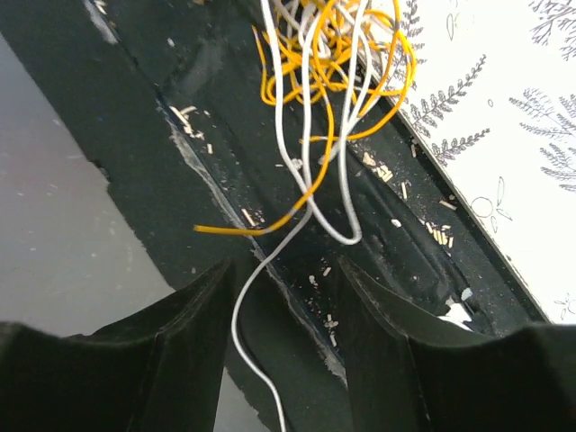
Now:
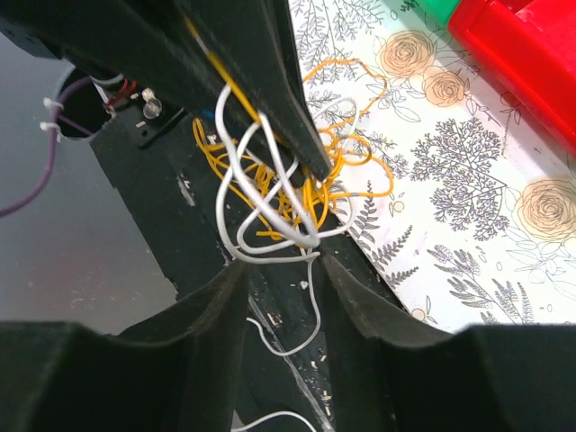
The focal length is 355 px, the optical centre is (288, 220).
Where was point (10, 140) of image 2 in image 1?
out of view
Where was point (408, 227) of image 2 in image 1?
[478, 58]
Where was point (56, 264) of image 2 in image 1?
out of view
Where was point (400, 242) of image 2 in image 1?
[461, 87]
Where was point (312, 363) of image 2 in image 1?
[311, 278]
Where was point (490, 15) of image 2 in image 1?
out of view
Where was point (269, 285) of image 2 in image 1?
[243, 167]
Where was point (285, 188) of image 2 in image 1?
moved
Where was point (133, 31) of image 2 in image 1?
moved
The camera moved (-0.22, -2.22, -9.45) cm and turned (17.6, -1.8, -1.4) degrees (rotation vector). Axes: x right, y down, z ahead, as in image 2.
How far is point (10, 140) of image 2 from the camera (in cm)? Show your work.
Match in image 1: out of view, so can't triangulate
Estimated depth: about 39.2 cm
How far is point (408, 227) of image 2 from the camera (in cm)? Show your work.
Match in image 1: (478, 58)
Lens distortion: small
With the camera's turn undone = (478, 58) rotated by (-17.6, 1.8, 1.4) degrees = (478, 180)
Shift in x = 478 - 408 = 70 px
Pixels from centre = 478 - 288 = 190 px
Depth = (focal length * move right - pixels from centre * move ahead) / shift = (355 * (-0.22) - 190 * (-9.45)) / 70 = (-78.1 - (-1795.5)) / 70 = 1717.4 / 70 = 24.5 cm
